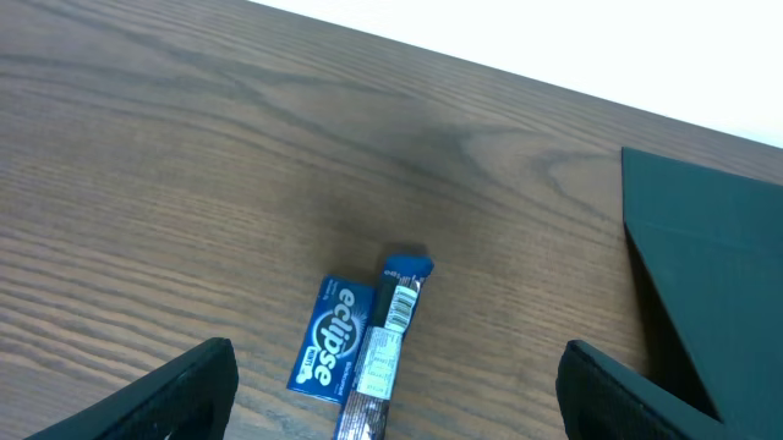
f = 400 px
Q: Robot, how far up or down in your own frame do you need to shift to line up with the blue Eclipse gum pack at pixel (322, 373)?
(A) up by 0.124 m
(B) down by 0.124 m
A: B
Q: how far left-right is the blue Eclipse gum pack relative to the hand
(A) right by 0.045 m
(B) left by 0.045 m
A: B
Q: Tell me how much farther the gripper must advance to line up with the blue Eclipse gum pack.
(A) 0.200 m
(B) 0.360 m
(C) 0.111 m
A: C
